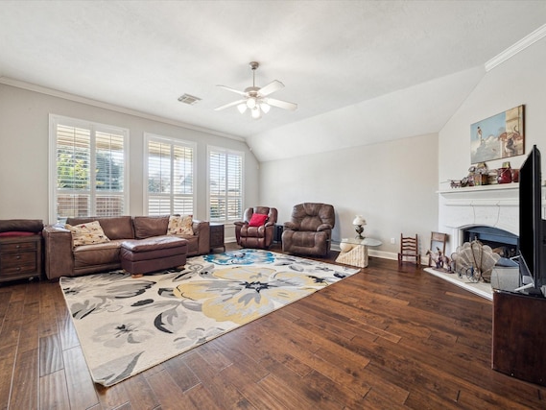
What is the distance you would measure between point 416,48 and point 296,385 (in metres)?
3.64

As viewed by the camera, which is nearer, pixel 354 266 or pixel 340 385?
pixel 340 385

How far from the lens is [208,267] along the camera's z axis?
406cm

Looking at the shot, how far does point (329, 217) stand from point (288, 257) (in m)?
1.36

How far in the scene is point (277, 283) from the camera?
3.31m

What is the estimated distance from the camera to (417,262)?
173 inches

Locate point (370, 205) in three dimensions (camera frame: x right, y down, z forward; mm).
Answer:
(2148, 4, 5321)

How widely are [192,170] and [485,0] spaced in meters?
5.52

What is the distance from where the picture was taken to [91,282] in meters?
3.27

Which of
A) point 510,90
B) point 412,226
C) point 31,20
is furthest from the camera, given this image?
point 412,226

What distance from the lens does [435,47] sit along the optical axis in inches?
113

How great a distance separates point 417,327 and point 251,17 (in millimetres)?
3348

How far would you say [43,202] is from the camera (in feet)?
13.1

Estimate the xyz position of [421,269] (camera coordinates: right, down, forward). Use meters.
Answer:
(2.52, 1.09, 4.11)

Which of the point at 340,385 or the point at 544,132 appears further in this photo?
the point at 544,132

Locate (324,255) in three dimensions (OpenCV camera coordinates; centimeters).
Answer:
(107, 106, 502)

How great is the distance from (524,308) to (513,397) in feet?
1.77

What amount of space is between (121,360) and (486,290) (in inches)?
153

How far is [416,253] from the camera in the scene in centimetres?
455

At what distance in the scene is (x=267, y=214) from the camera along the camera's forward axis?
243 inches

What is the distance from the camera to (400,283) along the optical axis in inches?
134

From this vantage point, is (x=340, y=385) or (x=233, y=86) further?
(x=233, y=86)

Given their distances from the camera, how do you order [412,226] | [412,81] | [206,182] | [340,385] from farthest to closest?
[206,182]
[412,226]
[412,81]
[340,385]
